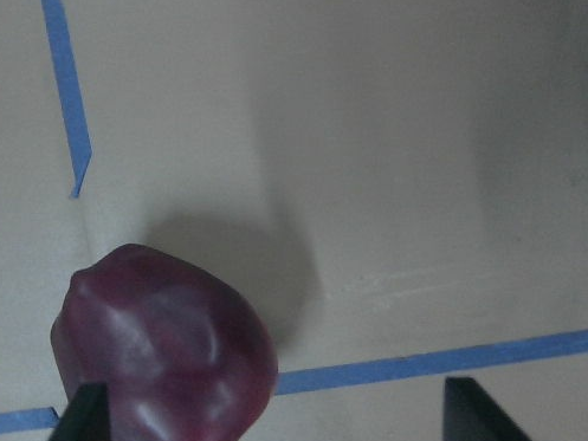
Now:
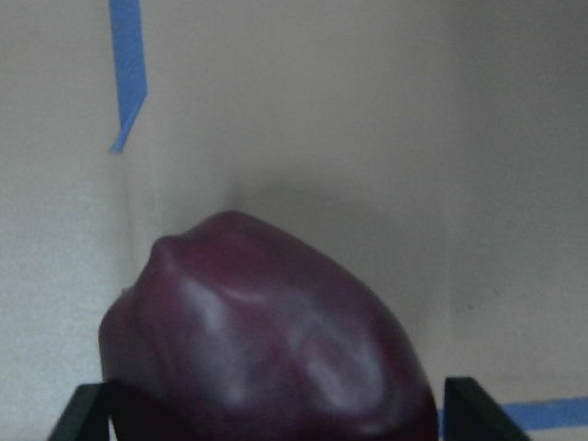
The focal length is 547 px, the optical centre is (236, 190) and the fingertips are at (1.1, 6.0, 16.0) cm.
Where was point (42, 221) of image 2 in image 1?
[28, 251]
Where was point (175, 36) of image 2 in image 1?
[107, 111]
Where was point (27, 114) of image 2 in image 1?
[10, 175]
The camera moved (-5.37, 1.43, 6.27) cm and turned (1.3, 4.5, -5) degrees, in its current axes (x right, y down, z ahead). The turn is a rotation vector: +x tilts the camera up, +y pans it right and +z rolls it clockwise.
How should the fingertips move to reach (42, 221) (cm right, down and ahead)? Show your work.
In image 1: (28, 251)
Lens distortion: small
With the camera's turn undone = (28, 251) rotated by (-1.3, -4.5, 5) degrees = (-29, 245)
Shift in x = -29 − 42 = -71 px
Pixels from centre = -29 − 236 = -265 px
Depth = (focal length × move right − pixels from centre × move ahead) ÷ shift = (547 × (-5.37) − (-265) × 6.27) ÷ (-71) = (-2937.39 − (-1661.55)) ÷ (-71) = -1275.84 ÷ (-71) = 18.0 cm
Right of the camera = (x − centre x) × depth ÷ focal length = (42 − 236) × 18.0 ÷ 547 = -6.4 cm
Down from the camera = (y − centre y) × depth ÷ focal length = (221 − 190) × 18.0 ÷ 547 = 1.0 cm
From the fingertips = (right, down, depth) − fingertips = (-6.4, 1.0, 18.0) − (1.1, 6.0, 16.0) = (-7.5, -5.0, 2.0) cm
Is that point where the fingertips would close? no
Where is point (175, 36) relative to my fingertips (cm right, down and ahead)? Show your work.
In image 1: (107, 111)
Lens distortion: small
With the camera's turn undone = (107, 111) rotated by (-1.3, -4.5, 5) degrees = (68, 109)
Shift in x = 68 − 175 = -107 px
Pixels from centre = 68 − 236 = -168 px
Depth = (focal length × move right − pixels from centre × move ahead) ÷ shift = (547 × (-5.37) − (-168) × 6.27) ÷ (-107) = (-2937.39 − (-1053.36)) ÷ (-107) = -1884.03 ÷ (-107) = 17.6 cm
Right of the camera = (x − centre x) × depth ÷ focal length = (175 − 236) × 17.6 ÷ 547 = -2.0 cm
Down from the camera = (y − centre y) × depth ÷ focal length = (36 − 190) × 17.6 ÷ 547 = -5.0 cm
From the fingertips = (right, down, depth) − fingertips = (-2.0, -5.0, 17.6) − (1.1, 6.0, 16.0) = (-3.1, -11.0, 1.6) cm
Is that point where the fingertips would close? no
